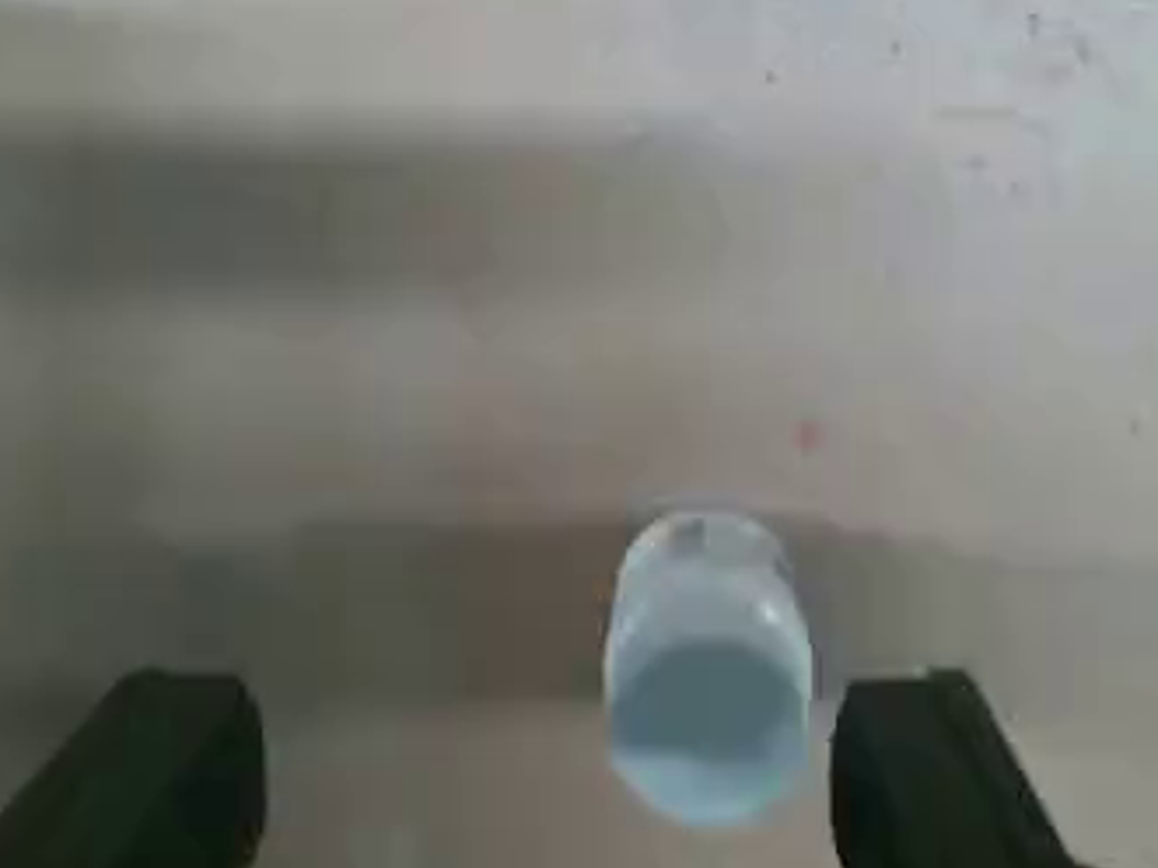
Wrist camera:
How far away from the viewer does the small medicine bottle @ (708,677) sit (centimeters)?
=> Approx. 18.7 cm
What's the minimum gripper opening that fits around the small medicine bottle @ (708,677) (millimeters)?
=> Approx. 29 mm
